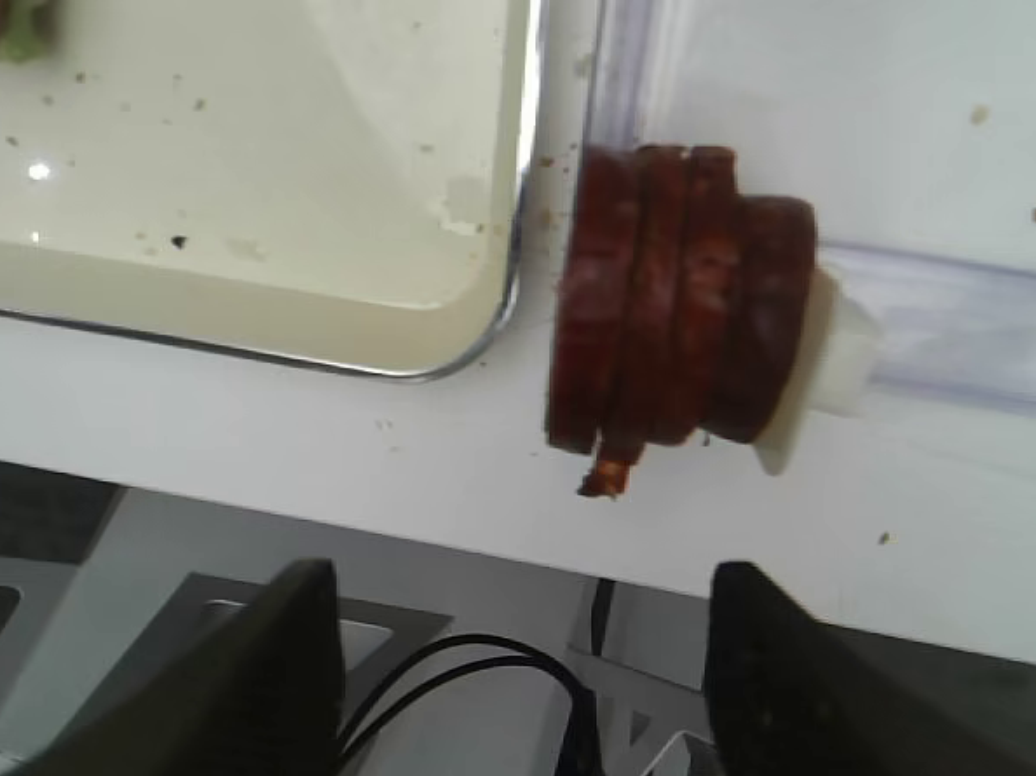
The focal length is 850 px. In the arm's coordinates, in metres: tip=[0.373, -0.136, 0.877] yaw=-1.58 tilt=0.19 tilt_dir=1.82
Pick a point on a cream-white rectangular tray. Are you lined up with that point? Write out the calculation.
Cream-white rectangular tray: pixel (279, 178)
Going straight down, the gripper lands at: (568, 465)
Error right in the image ≈ -0.081 m
Error up in the image ≈ 0.039 m
Image right, in the arm's axes = (cos(yaw), sin(yaw)) = (cos(-1.58), sin(-1.58)) = (-0.009, -1.000)
Image up, in the arm's axes = (-sin(yaw), cos(yaw)) = (1.000, -0.009)
Move = error right · image right + error up · image up = -0.081 · (-0.009, -1.000) + 0.039 · (1.000, -0.009) = (0.040, 0.081) m
Target = tip + move = (0.373, -0.136) + (0.040, 0.081) = (0.413, -0.055) m
Length of the move = √(0.040² + 0.081²) = 0.090 m
Lined up (within 0.02 m)? 0.090 ≥ 0.02, so no
